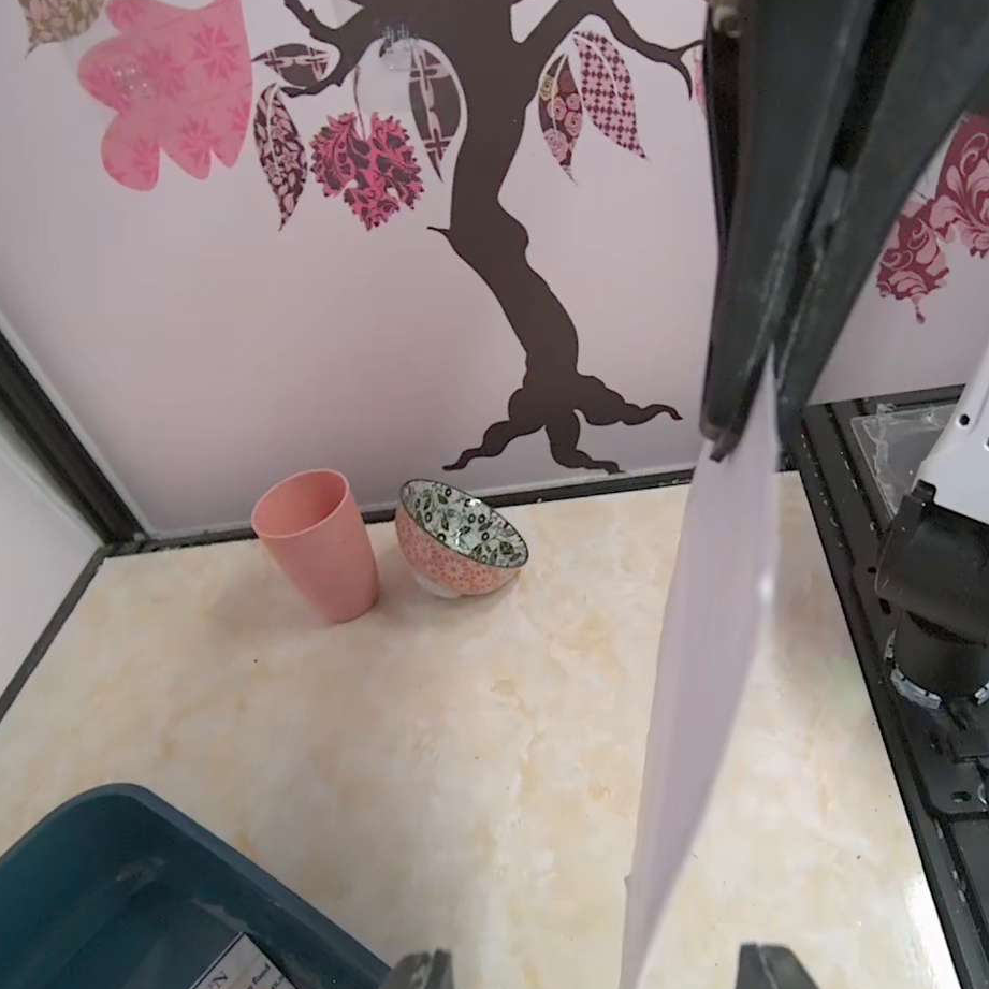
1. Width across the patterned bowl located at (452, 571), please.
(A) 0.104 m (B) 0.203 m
A
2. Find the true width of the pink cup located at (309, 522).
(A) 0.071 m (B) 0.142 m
A
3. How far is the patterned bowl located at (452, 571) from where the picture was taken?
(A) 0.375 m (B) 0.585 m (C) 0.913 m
B
